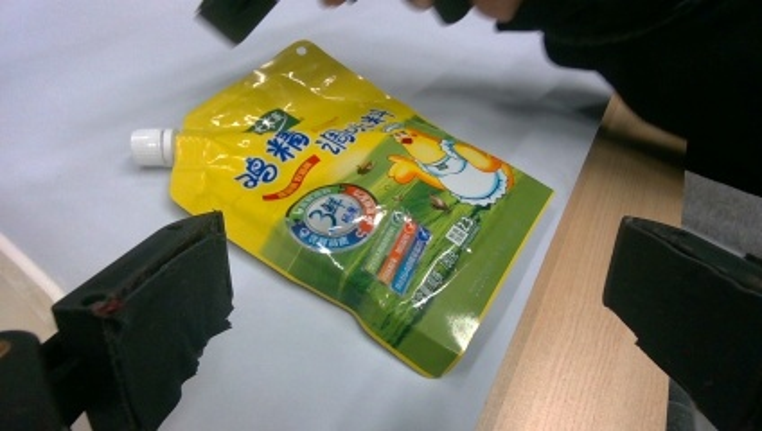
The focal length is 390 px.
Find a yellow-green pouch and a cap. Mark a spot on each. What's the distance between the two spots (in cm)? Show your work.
Yellow-green pouch: at (371, 205), depth ≈ 18.1 cm
Cap: at (151, 140), depth ≈ 20.3 cm
Difference in the image plane ≈ 12.0 cm
Depth difference = 20.3 - 18.1 = 2.2 cm
Straight-line distance = √(difference in the image plane² + depth difference²) = √(12.0² + 2.2²) = 12.2 cm
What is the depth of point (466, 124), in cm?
28.1
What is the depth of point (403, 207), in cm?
18.1
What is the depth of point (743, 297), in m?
0.062
